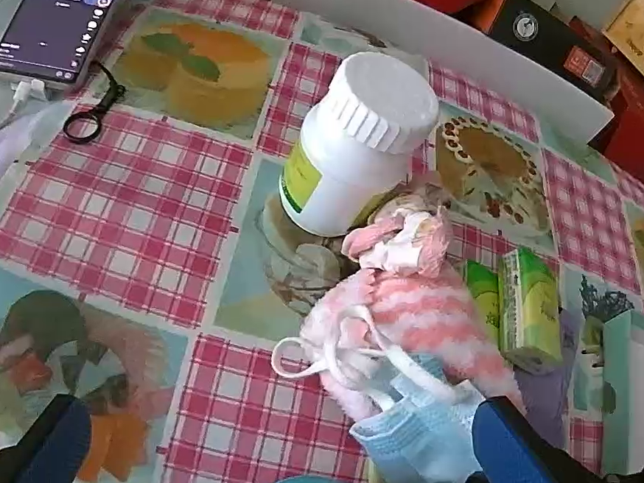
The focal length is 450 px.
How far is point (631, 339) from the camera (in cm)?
28.6
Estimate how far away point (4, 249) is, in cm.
20.3
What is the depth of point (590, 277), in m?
0.308
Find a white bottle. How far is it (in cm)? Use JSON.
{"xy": [360, 135], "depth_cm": 18.6}
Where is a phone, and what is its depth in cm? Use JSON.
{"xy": [57, 25], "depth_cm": 25.6}
